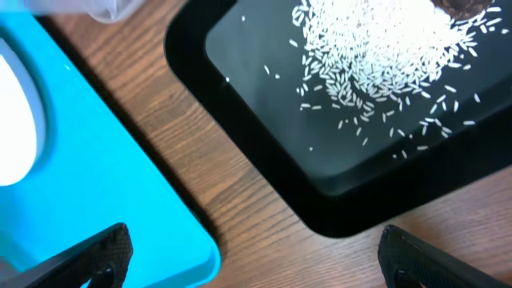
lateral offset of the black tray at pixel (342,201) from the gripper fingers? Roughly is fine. 7cm to the right
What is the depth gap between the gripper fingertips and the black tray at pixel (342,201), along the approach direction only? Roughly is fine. 10cm
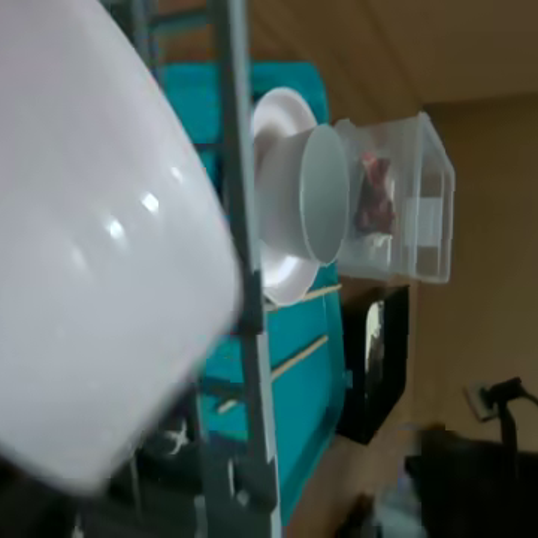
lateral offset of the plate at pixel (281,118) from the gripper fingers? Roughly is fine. 2cm to the right
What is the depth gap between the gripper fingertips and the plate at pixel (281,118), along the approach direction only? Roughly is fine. 36cm
